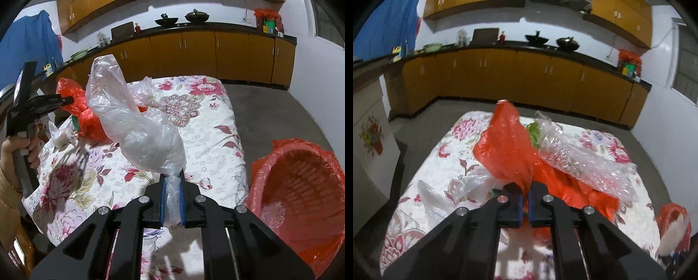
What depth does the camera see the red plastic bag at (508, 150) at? about 98 mm
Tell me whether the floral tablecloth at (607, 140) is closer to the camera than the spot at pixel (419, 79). yes
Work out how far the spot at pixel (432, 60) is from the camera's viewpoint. about 1187 mm
